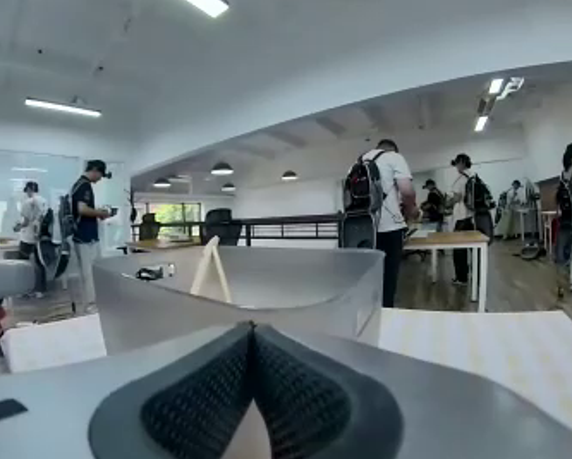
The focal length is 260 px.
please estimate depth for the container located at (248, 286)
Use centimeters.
48.3 cm.
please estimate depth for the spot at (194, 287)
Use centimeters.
48.8 cm.
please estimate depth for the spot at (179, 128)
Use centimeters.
444.0 cm.
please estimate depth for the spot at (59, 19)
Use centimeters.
220.2 cm.
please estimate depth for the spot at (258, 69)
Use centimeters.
339.3 cm.
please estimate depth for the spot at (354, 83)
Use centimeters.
272.8 cm.
